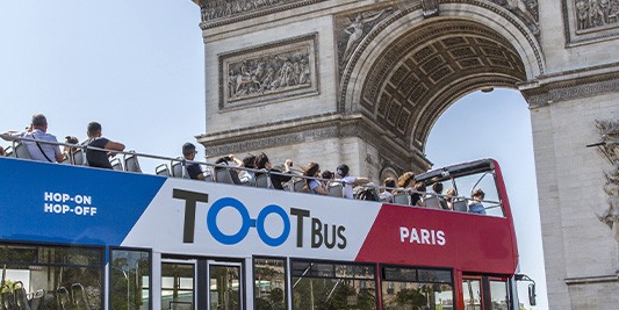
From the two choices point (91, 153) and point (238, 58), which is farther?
point (238, 58)

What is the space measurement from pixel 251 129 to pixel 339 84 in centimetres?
342

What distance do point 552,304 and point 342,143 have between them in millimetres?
8435

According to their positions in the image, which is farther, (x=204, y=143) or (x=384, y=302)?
(x=204, y=143)

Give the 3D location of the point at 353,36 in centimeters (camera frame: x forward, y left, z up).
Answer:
(3000, -149, 404)

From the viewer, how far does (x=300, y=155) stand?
2960cm

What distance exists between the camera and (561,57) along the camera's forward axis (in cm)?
2674

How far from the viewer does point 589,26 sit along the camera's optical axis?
26494 mm

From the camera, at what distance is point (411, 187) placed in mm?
12520

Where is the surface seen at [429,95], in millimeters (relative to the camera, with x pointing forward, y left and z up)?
(35857, -4845, 2400)

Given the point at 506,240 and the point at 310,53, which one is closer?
the point at 506,240

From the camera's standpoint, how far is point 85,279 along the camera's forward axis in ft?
28.0

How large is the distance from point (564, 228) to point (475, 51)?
363 inches

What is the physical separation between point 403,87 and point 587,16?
8352mm

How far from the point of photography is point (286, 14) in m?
31.0

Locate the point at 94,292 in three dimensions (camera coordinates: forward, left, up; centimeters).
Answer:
(858, 217, -138)

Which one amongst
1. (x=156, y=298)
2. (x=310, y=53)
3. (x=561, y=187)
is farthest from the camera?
(x=310, y=53)

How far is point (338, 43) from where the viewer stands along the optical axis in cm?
3027

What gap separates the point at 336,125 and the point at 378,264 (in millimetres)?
18210

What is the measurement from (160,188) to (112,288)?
1258 mm

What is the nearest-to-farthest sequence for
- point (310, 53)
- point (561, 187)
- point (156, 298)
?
1. point (156, 298)
2. point (561, 187)
3. point (310, 53)

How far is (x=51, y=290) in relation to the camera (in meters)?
8.28

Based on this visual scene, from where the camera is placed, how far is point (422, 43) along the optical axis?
31.0 m
